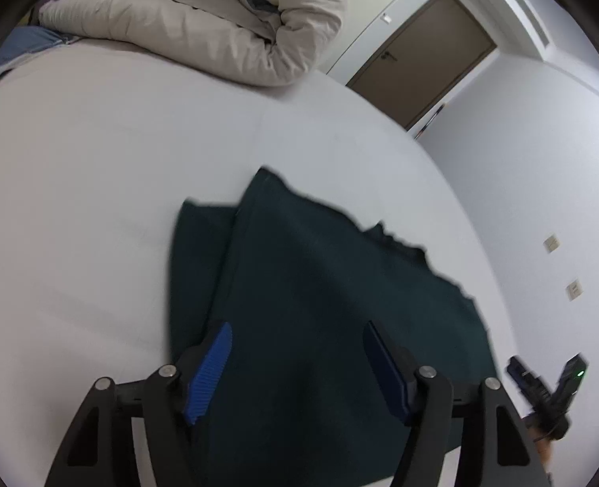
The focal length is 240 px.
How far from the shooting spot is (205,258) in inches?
6.12

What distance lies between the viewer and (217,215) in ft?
0.602

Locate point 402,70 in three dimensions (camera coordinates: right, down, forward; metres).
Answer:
(1.110, -1.899, 1.981)

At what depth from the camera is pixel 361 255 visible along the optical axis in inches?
10.29

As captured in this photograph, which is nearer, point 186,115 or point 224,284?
point 224,284

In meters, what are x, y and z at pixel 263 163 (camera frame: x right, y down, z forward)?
(-0.041, -0.093, 0.269)

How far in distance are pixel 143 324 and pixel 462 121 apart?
2828 millimetres

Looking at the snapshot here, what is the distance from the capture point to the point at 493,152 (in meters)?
1.463

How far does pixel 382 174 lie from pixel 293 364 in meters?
0.445

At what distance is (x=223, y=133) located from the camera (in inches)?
10.38

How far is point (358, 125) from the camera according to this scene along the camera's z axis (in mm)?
626

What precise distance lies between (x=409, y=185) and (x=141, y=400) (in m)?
0.635

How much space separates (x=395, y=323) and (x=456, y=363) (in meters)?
0.133

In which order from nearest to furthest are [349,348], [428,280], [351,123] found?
[349,348], [428,280], [351,123]

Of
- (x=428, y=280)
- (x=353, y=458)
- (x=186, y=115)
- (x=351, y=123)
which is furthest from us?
(x=351, y=123)

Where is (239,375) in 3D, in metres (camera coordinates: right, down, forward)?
(-0.035, 0.077, 0.125)

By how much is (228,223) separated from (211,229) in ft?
0.054

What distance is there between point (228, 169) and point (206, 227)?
8.7 centimetres

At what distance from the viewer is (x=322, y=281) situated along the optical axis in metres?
0.206

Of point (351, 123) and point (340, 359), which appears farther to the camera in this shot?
point (351, 123)

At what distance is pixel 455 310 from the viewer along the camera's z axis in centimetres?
31.8

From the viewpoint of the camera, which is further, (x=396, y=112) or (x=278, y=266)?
(x=396, y=112)

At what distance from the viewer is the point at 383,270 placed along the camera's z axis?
0.895 ft
